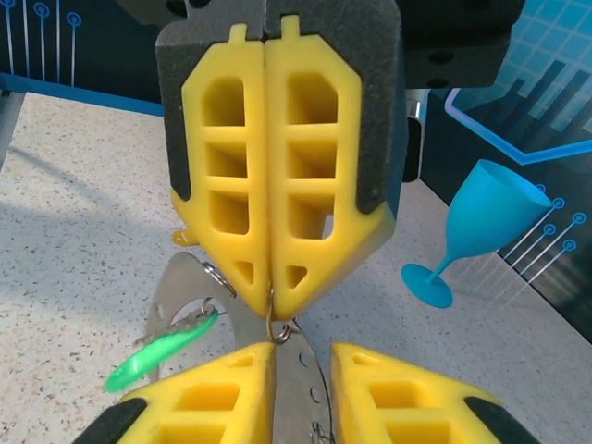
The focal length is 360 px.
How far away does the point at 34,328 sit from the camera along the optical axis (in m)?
0.25

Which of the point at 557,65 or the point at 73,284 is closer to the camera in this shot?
the point at 73,284

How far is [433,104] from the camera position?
78.2cm

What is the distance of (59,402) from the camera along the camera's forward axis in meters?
0.22

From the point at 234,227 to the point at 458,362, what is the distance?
14.74 inches

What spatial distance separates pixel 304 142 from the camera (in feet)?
0.24

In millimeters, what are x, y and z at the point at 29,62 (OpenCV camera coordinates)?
(-386, -235, 516)

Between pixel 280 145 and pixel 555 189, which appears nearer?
pixel 280 145

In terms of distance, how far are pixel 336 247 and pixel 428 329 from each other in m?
0.37

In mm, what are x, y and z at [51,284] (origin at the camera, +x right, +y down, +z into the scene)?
(-190, 45, 276)

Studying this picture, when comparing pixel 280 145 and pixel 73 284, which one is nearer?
pixel 280 145

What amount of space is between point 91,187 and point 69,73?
28.2 centimetres

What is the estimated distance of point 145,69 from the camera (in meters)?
0.58

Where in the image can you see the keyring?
(297, 394)

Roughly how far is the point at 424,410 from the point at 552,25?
0.75 meters

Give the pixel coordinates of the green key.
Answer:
(162, 352)

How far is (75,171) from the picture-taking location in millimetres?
387

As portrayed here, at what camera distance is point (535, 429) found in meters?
0.35

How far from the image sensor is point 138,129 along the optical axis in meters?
0.51
